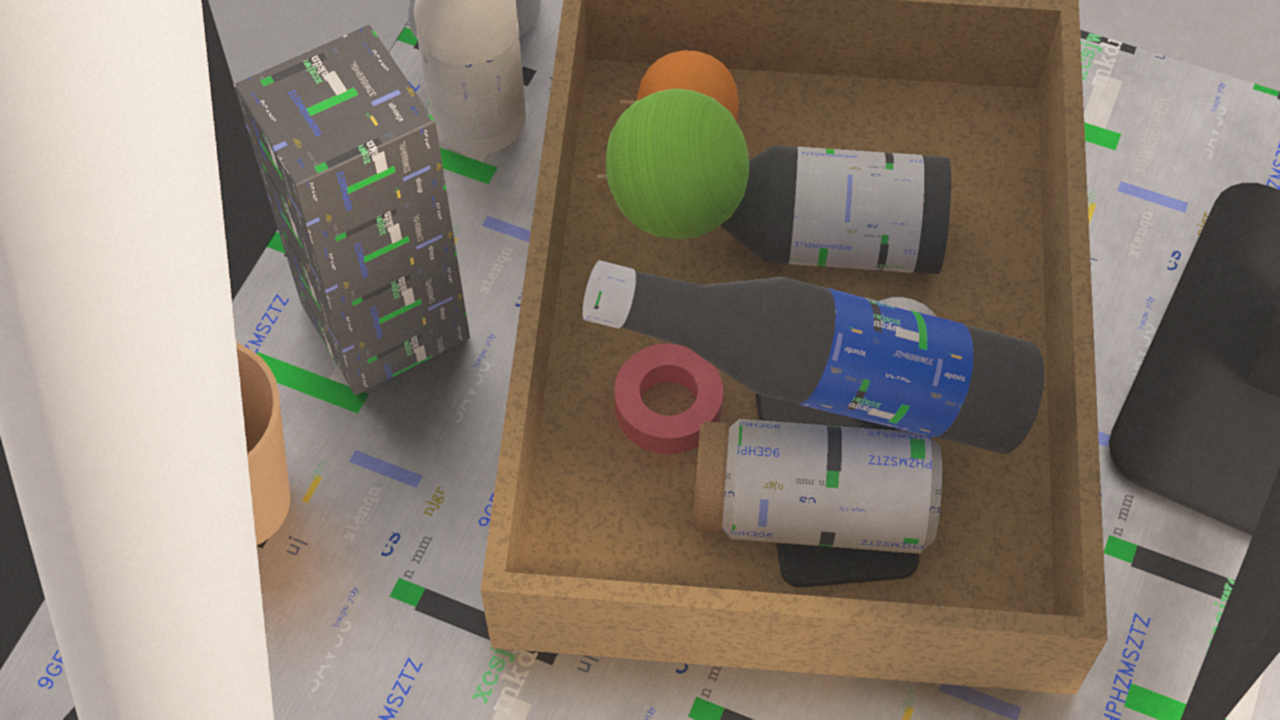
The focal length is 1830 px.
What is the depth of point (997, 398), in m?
0.92
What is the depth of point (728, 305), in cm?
89.4
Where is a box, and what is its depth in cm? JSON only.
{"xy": [359, 205], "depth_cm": 88.9}
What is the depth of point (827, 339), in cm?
89.4
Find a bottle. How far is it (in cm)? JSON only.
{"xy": [837, 352], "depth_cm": 89.5}
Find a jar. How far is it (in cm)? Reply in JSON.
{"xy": [818, 485], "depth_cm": 92.5}
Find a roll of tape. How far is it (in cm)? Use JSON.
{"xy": [655, 372], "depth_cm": 101.3}
